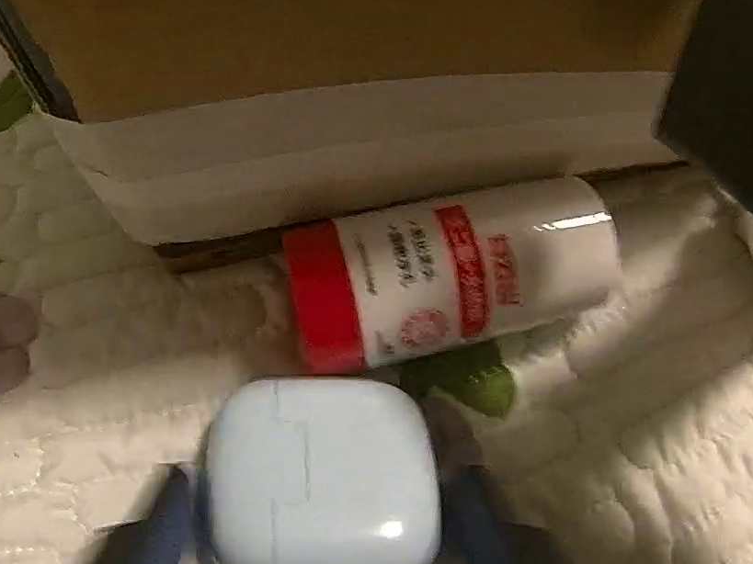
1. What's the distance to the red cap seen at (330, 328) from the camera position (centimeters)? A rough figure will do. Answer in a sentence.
The camera sees the red cap seen at (330, 328) at a depth of 12 cm.
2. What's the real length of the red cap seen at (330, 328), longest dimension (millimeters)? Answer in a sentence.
The physical length of the red cap seen at (330, 328) comes to roughly 32 mm.
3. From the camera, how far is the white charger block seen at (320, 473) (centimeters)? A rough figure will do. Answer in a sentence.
In camera coordinates, the white charger block seen at (320, 473) has a depth of 11 cm.
